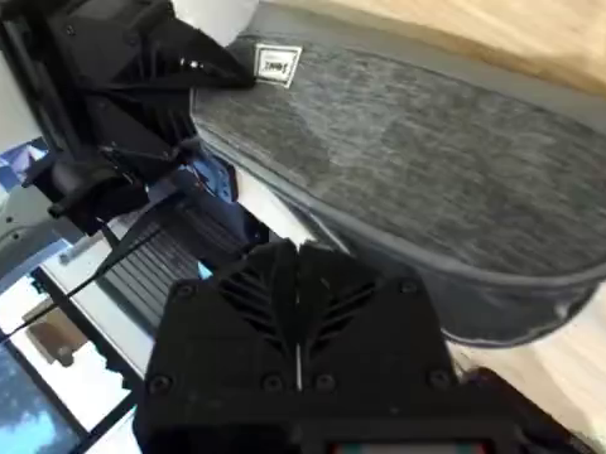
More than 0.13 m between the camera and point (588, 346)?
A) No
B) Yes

B) Yes

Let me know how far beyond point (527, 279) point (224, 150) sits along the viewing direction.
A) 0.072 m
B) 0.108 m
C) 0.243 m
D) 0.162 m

A) 0.072 m

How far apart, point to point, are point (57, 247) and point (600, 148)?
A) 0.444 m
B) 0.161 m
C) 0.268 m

A) 0.444 m

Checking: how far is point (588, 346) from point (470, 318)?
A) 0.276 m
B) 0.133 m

B) 0.133 m

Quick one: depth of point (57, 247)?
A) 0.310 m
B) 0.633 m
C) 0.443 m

C) 0.443 m

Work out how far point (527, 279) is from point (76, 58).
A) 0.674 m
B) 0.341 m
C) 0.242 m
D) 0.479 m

C) 0.242 m

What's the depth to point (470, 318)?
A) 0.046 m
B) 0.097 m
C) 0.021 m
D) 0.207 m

D) 0.207 m

